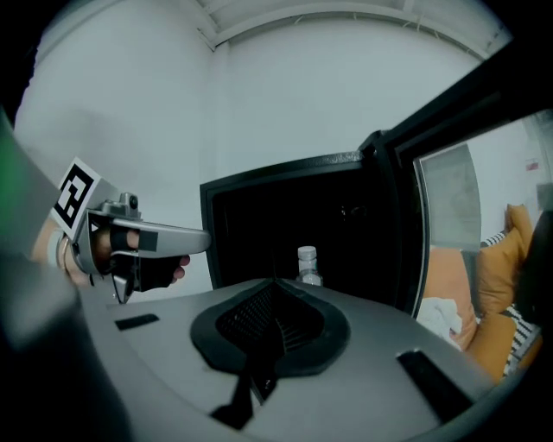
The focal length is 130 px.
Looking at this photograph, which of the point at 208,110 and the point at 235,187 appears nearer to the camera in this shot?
the point at 235,187

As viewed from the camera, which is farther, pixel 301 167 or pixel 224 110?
pixel 224 110

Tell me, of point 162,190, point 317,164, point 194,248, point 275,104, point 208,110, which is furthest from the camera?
point 208,110

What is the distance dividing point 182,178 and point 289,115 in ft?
2.040

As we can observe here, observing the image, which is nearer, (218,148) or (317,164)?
(317,164)

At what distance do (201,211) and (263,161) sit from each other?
42.7 cm

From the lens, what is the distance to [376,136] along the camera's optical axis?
0.475ft

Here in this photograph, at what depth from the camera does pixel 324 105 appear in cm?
49.7

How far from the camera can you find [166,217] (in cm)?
47.5

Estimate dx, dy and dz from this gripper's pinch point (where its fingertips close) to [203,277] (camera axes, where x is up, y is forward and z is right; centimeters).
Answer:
(-26.9, 50.4, -38.3)

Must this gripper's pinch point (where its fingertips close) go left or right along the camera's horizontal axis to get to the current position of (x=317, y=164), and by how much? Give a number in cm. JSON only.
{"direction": "right", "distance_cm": 7.6}

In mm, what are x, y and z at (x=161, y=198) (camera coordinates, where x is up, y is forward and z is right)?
(85, 456, -501)

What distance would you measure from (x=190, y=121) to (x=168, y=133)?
19.6cm

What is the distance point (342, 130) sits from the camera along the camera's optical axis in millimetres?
484

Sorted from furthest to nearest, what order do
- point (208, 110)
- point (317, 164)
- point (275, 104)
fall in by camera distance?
1. point (208, 110)
2. point (275, 104)
3. point (317, 164)

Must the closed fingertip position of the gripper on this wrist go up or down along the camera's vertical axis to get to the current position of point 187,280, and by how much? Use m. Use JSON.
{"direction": "down", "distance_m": 0.251}

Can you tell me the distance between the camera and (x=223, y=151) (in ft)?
2.098

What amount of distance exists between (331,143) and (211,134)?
685mm

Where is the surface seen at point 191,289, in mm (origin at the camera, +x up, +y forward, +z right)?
(-354, 526, -416)

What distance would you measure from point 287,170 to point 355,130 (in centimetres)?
52.1

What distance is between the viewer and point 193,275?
56.0 centimetres

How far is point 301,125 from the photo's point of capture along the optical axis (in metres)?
0.536

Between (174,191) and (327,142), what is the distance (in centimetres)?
74.0

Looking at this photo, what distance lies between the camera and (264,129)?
0.584m

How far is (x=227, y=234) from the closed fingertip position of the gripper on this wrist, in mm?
211

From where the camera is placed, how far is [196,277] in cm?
57.1

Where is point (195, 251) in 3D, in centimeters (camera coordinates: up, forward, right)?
(-3.6, 12.3, -8.5)
